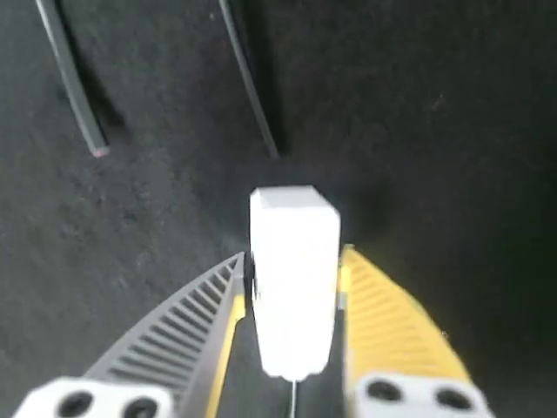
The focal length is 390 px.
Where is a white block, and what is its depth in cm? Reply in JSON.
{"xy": [294, 225], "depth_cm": 10.0}
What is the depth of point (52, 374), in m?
0.155
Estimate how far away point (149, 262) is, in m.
0.136
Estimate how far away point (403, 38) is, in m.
0.108
